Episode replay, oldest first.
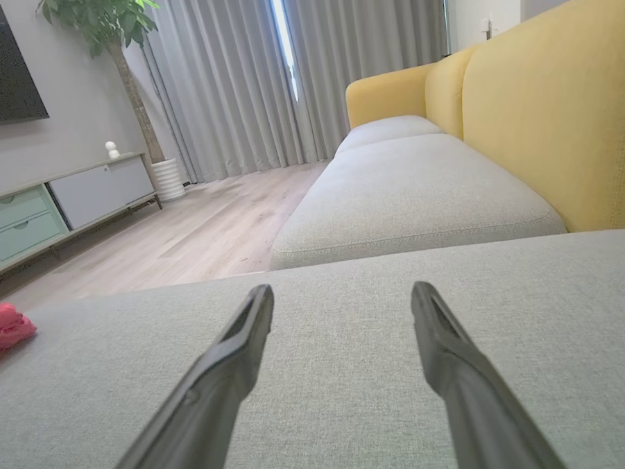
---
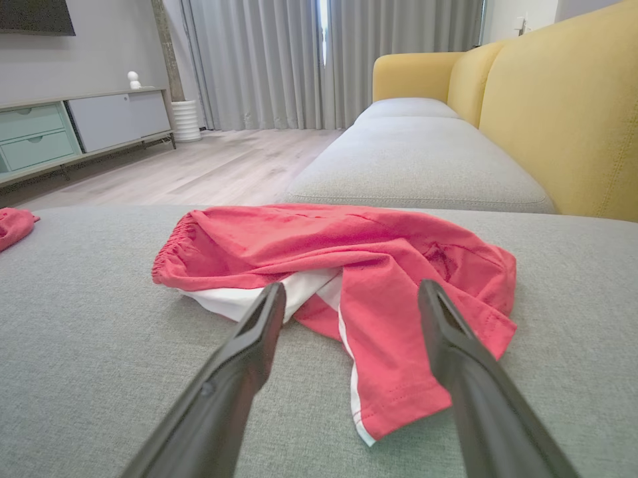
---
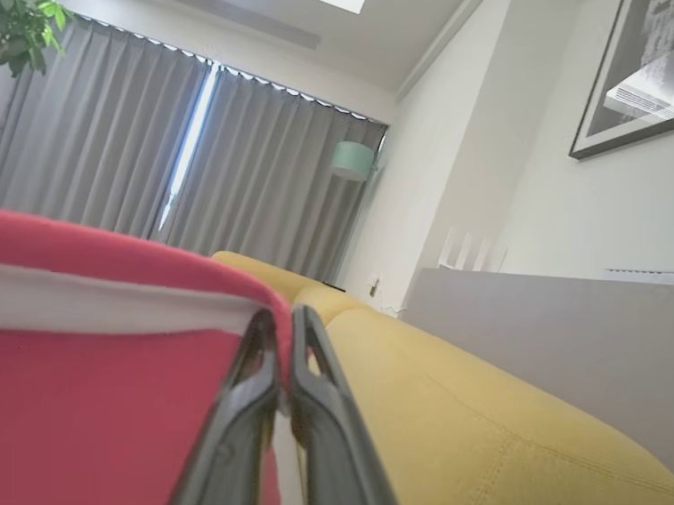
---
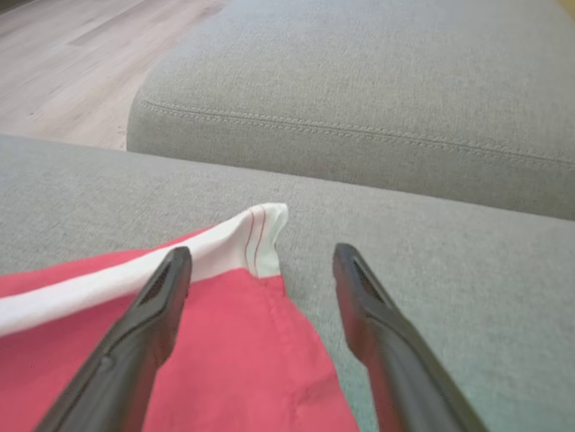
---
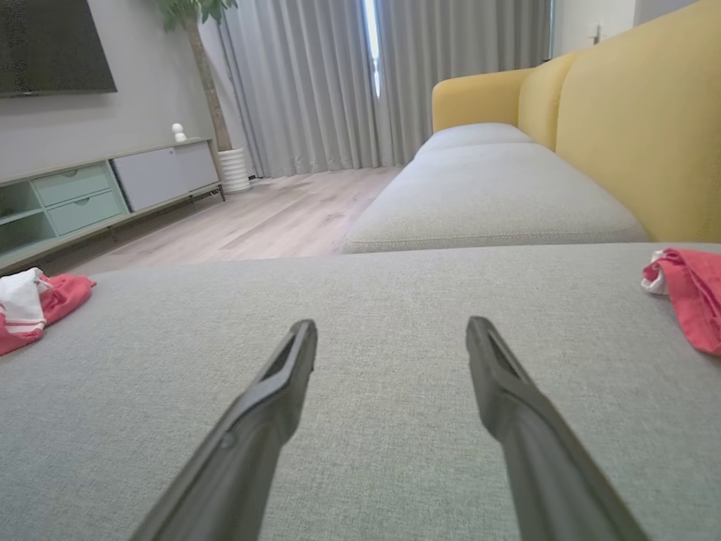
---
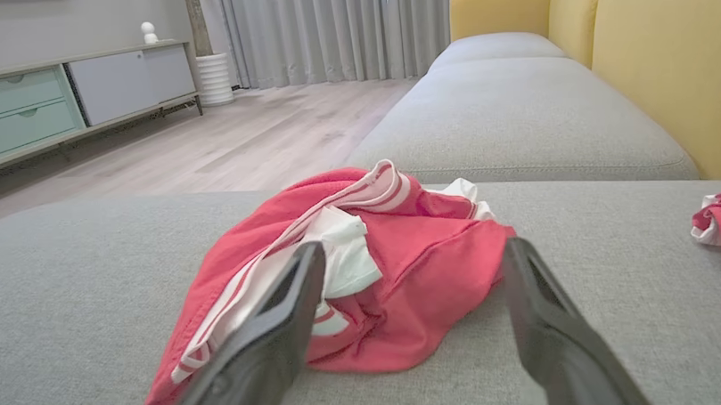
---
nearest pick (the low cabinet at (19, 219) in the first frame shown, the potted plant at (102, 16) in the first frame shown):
low cabinet
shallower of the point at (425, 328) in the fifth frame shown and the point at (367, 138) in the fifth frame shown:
point at (425, 328) in the fifth frame shown
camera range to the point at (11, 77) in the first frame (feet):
8
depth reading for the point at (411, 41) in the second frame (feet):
11
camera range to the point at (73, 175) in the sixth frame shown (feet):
7
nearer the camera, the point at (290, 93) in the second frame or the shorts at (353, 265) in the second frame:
shorts at (353, 265) in the second frame
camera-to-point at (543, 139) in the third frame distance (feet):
6
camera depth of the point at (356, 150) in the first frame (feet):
5
